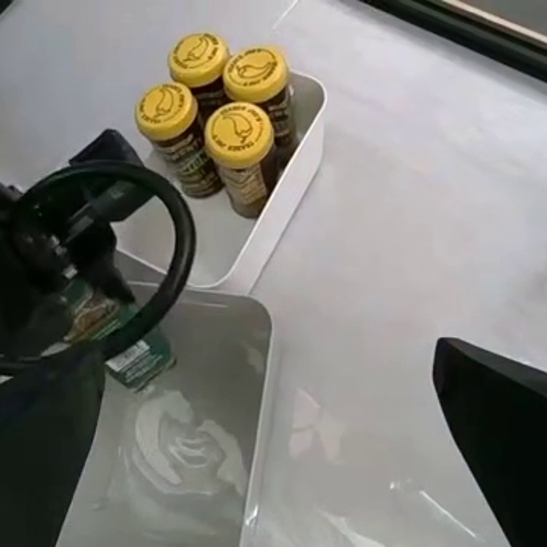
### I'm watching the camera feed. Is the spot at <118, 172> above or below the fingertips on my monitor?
Above.

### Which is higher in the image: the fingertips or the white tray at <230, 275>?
The white tray at <230, 275>.

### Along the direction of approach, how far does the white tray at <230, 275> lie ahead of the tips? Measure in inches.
9.5 inches.

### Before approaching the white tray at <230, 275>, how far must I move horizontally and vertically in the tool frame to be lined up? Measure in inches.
0.4 inches to the left, 2.8 inches down.

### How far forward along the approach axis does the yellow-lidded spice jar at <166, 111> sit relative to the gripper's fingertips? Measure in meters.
0.305 meters.

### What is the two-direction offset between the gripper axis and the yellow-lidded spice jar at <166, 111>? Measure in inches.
2.3 inches to the left, 1.6 inches up.

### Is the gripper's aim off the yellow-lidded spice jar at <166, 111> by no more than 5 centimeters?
No.

